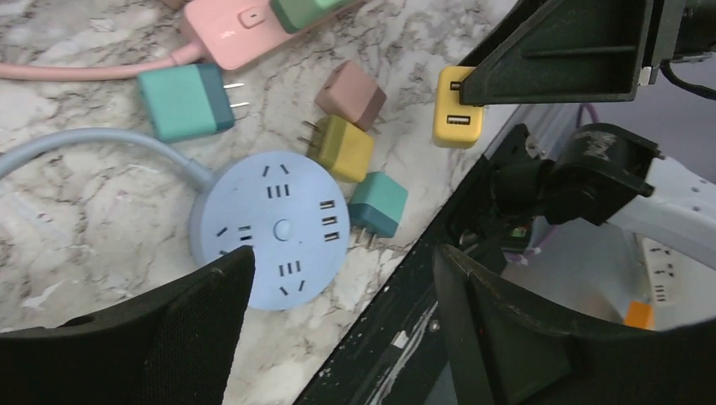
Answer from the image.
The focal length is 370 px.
Query: which of the spot at 449,224 and the spot at 174,56 does the camera see from farther away
A) the spot at 449,224
B) the spot at 174,56
Result: A)
Query: How far is the spot at 99,46 from where the picture was taken?
A) 351 mm
B) 973 mm
C) 211 mm
D) 585 mm
Result: C)
Query: Which object has the greater depth, the spot at 517,361 or the spot at 412,274?
A) the spot at 517,361
B) the spot at 412,274
Result: B)
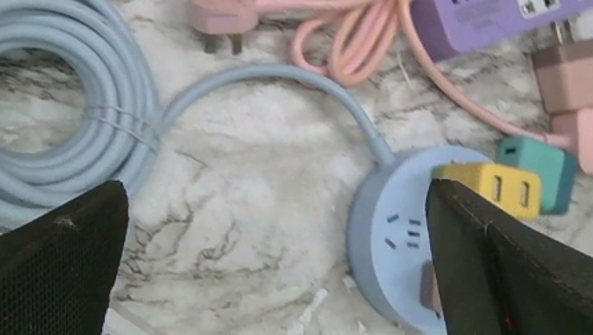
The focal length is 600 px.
Query: which of the spot at 171,294 and the spot at 560,171 does the camera see from farther away
A) the spot at 560,171
B) the spot at 171,294
Result: A)
Query: How far is the spot at 218,290 from where the picture was taken?
A) 583 mm
B) 323 mm
Result: B)
